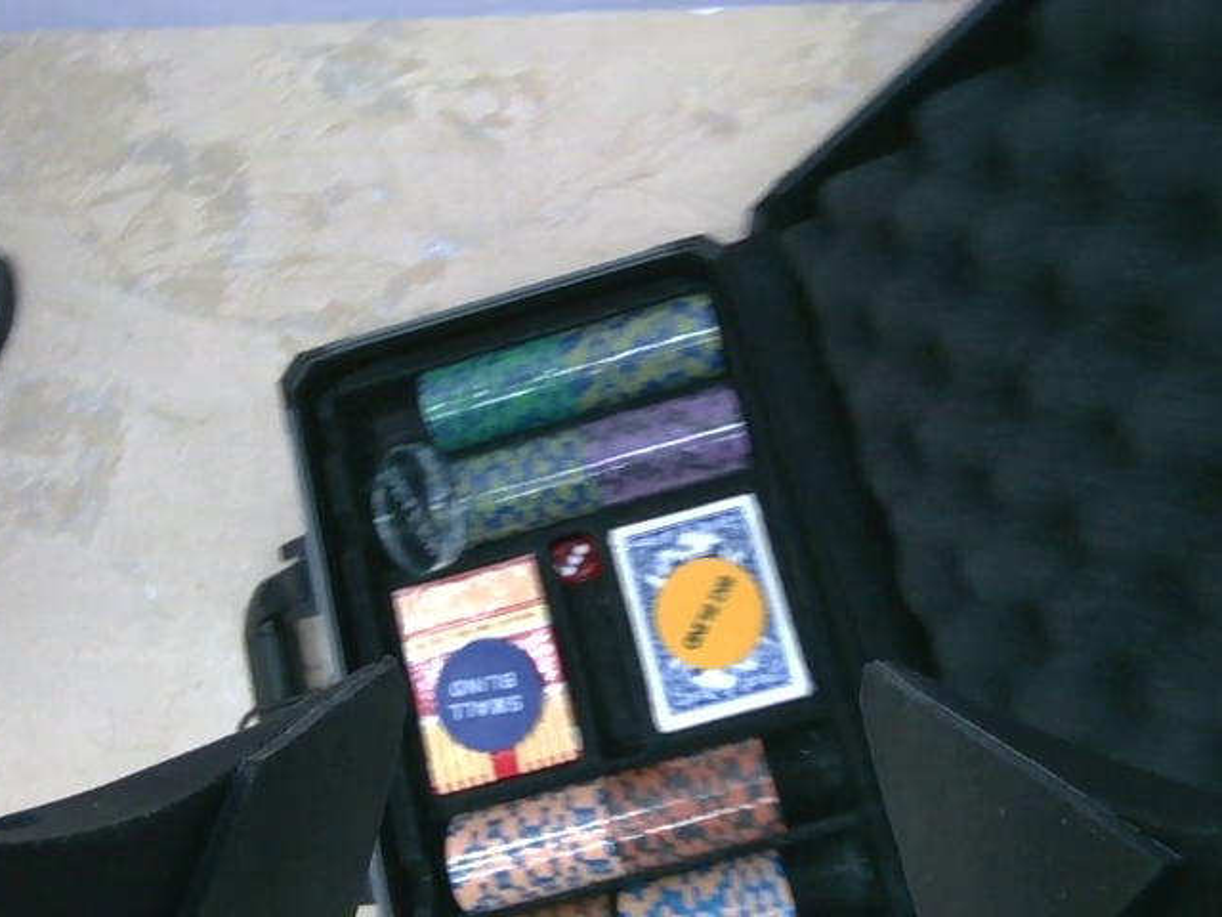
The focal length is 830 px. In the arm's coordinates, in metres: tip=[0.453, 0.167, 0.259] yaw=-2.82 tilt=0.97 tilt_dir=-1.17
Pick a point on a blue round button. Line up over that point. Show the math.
Blue round button: pixel (487, 688)
Going straight down, the gripper lands at: (690, 666)
Offset right in the picture ~ -0.089 m
Offset up in the picture ~ -0.010 m
Picture right, in the arm's axes = (cos(yaw), sin(yaw)) = (cos(-2.82), sin(-2.82)) = (-0.949, -0.316)
Picture up, in the arm's axes = (-sin(yaw), cos(yaw)) = (0.316, -0.949)
Move = offset right * picture right + offset up * picture up = -0.089 * (-0.949, -0.316) + (-0.010) * (0.316, -0.949) = (0.081, 0.038) m
Goal = tip + move = (0.453, 0.167) + (0.081, 0.038) = (0.534, 0.205) m
Length of the move = sqrt(0.081**2 + 0.038**2) = 0.089 m
Lined up to begin with (within 0.02 m)? 0.089 >= 0.02, so no
